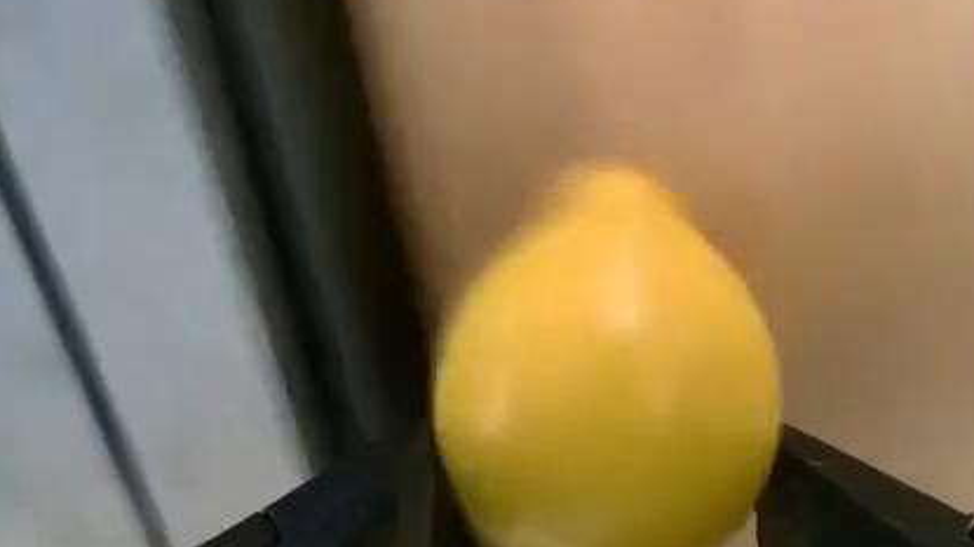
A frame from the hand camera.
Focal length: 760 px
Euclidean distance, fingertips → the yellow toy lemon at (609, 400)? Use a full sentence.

The distance from the fingertips to the yellow toy lemon at (609, 400) is 1.3 in.

